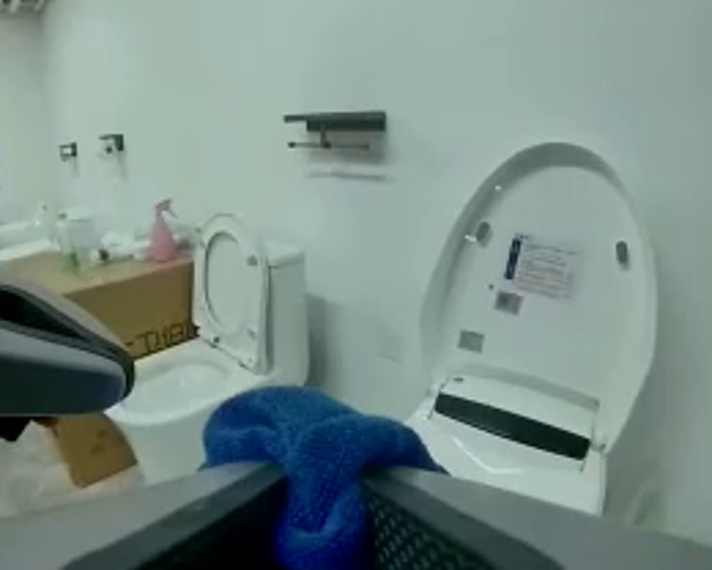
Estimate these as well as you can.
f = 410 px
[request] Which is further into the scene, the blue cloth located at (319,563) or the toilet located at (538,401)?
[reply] The toilet.
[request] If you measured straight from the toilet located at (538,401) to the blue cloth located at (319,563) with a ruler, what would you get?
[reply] 32.1 inches.
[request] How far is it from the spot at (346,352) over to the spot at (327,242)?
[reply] 14.3 inches.
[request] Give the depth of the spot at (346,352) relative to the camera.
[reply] 52.9 inches.
